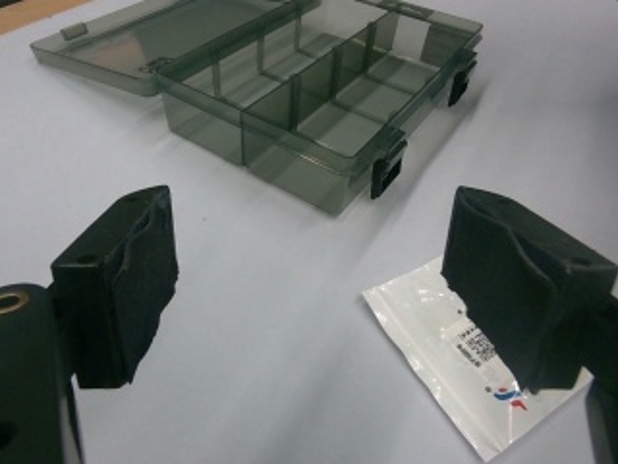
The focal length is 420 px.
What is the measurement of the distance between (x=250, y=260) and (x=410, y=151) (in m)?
0.134

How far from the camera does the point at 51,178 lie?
0.226 m

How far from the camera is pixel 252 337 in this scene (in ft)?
0.576

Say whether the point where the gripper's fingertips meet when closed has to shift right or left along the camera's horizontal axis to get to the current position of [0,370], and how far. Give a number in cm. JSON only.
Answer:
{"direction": "left", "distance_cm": 4.0}

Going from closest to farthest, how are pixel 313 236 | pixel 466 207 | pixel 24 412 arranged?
pixel 24 412 < pixel 466 207 < pixel 313 236

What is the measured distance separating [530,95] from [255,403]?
1.029 ft

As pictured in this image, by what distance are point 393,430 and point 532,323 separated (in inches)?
3.84

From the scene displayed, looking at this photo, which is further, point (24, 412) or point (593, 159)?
point (593, 159)

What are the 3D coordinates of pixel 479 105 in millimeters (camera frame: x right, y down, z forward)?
(127, -94, 320)

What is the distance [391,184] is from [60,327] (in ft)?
0.679

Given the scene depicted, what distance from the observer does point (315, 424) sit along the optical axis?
0.509 feet

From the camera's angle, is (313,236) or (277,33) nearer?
(313,236)

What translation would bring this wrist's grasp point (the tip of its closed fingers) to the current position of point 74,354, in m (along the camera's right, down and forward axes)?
(-0.040, 0.027, -0.036)

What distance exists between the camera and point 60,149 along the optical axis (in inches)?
9.55

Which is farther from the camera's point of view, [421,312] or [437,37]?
[437,37]

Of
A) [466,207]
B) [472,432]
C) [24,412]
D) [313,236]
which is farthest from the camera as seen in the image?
[313,236]

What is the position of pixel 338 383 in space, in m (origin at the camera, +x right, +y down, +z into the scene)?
(0.012, 0.060, 0.167)

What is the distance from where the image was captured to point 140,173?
0.236 meters

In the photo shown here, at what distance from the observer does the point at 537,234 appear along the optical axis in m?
0.082

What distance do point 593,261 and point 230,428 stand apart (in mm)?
127

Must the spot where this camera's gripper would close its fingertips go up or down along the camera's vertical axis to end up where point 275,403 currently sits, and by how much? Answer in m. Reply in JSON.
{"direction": "down", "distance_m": 0.069}

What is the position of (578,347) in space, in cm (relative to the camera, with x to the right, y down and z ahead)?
(4.7, 2.0, 7.7)

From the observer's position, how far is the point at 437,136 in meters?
0.288

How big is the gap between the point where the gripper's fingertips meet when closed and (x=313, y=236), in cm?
11.0

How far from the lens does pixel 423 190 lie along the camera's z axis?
249mm

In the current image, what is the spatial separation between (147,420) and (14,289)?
0.319 feet

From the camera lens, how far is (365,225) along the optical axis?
8.92 inches
